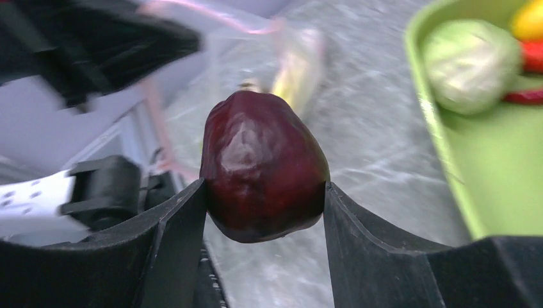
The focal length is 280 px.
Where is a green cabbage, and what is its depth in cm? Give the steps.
Pixel: (472, 51)
Opposite edges: (463, 19), (486, 110)
Size in the image = sqrt((486 - 463)^2 + (110 - 19)^2) = 94 px
True size: about 9.8 cm
Distance from the camera = focal length * true size / size in the image = 280 * 9.8 / 94 = 29.2 cm
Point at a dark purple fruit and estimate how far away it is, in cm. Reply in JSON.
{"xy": [264, 171], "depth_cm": 12.9}
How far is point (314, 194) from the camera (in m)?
0.138
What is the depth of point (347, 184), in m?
0.354
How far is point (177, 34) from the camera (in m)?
0.208
